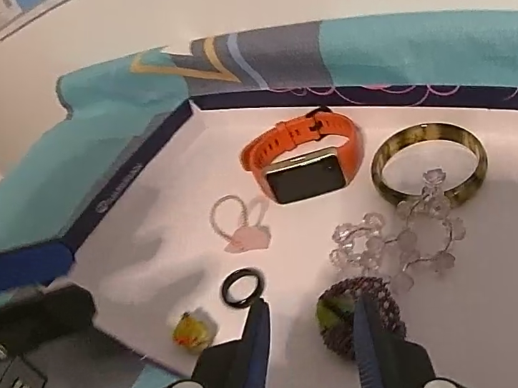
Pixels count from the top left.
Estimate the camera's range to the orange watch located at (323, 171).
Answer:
Around 231 millimetres.
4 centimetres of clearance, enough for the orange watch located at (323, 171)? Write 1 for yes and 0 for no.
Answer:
0
